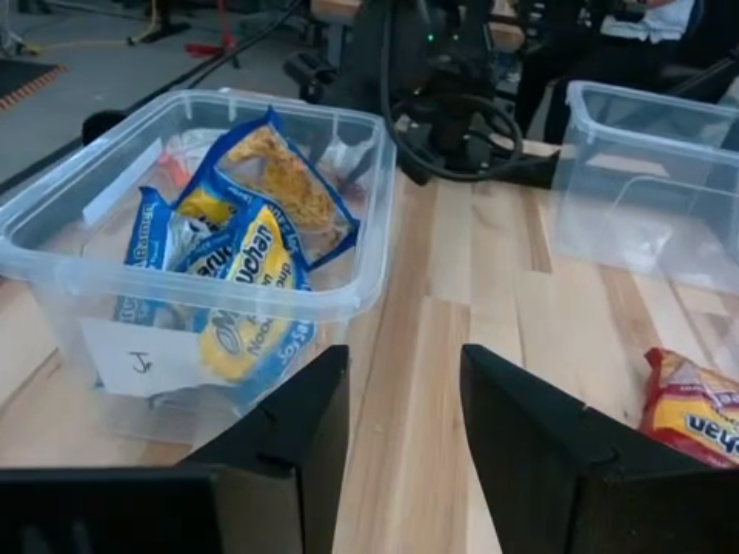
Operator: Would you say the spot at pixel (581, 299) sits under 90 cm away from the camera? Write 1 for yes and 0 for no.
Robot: 1
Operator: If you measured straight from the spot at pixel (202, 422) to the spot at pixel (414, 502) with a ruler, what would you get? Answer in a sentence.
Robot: The actual distance between the spot at pixel (202, 422) and the spot at pixel (414, 502) is close to 14.5 cm.
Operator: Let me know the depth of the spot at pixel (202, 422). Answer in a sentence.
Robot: Seen from the camera, the spot at pixel (202, 422) lies at a depth of 31.3 cm.
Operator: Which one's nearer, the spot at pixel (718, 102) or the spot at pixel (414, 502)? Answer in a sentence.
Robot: Of the spot at pixel (718, 102) and the spot at pixel (414, 502), nearest the camera position is the spot at pixel (414, 502).
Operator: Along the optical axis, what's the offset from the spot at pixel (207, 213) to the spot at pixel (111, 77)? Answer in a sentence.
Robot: From the viewpoint, the spot at pixel (111, 77) is farther than the spot at pixel (207, 213) by approximately 310.6 cm.
